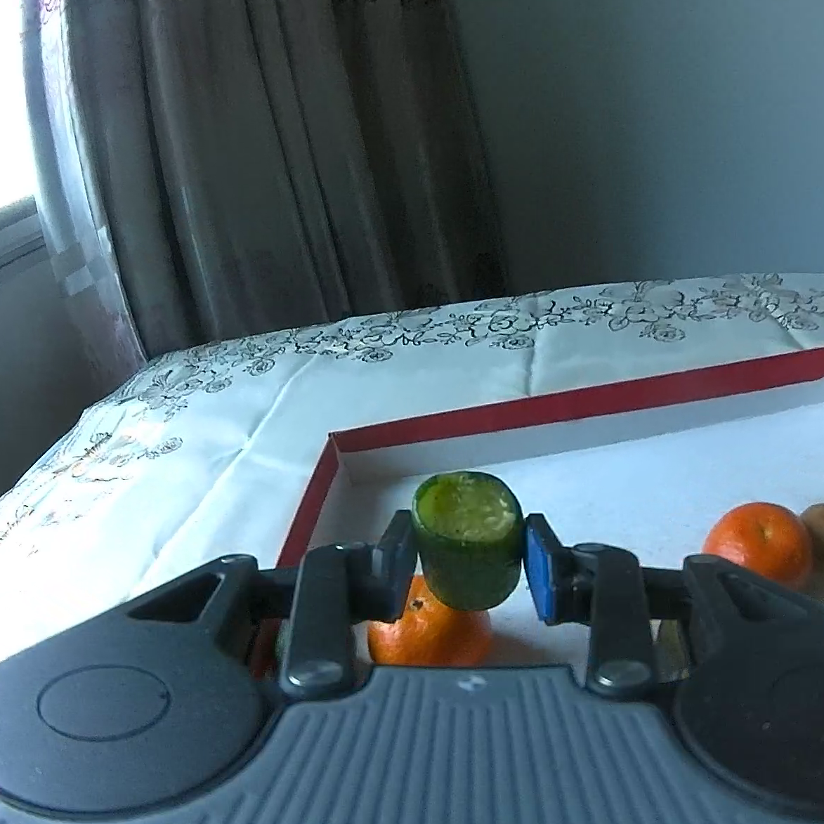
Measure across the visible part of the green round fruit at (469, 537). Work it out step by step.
Actual span ≈ 4.0 cm
Edges: (463, 471), (476, 610)
Span in pixels = √((476 - 463)² + (610 - 471)²) = 140 px
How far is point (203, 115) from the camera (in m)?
0.573
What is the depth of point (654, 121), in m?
0.883
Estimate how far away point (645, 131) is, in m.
0.904
